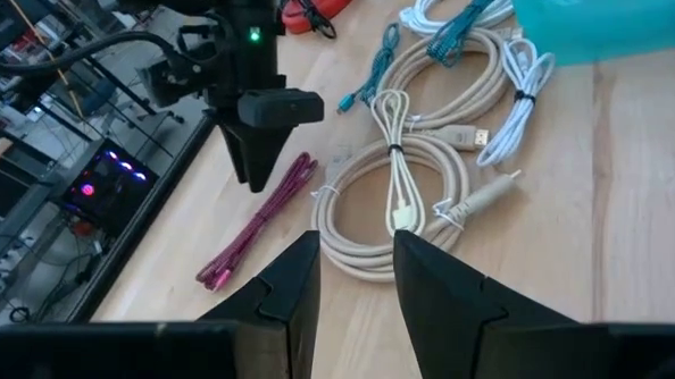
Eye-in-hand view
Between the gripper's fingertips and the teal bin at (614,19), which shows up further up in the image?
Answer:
The teal bin at (614,19) is further up in the image.
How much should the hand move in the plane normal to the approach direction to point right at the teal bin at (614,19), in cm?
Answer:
The in-plane displacement from the gripper axis to the teal bin at (614,19) amounts to 19.1 centimetres to the right and 7.3 centimetres up.
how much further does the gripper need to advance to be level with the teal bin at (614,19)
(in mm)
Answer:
About 177 millimetres, forward only.
